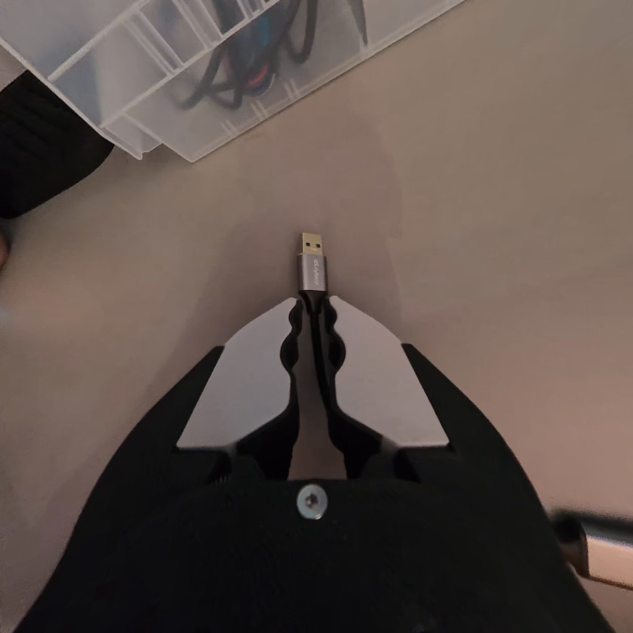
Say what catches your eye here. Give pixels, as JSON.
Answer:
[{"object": "usb cable", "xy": [313, 270]}]

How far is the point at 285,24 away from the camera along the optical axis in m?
0.129

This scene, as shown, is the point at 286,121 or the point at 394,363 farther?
the point at 286,121

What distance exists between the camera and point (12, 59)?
0.964ft

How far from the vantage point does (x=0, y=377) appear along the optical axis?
236 millimetres

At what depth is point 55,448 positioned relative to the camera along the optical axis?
20.3 cm

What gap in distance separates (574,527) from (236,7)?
0.844ft

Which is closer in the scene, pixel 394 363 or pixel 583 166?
pixel 394 363

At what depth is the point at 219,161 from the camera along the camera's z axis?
0.606 ft

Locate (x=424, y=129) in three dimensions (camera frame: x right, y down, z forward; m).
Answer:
(0.058, -0.100, 0.142)

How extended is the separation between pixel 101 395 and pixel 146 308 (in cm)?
7.3

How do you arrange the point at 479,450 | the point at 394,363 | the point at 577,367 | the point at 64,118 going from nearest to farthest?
the point at 479,450 < the point at 394,363 < the point at 577,367 < the point at 64,118

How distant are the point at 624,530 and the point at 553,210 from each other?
0.427 feet

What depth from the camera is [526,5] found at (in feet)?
0.433

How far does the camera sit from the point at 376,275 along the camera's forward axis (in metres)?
0.141

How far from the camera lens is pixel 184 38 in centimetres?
12.0

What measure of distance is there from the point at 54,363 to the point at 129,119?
195mm

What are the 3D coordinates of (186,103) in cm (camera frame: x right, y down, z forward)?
(-7.4, -12.1, 15.0)
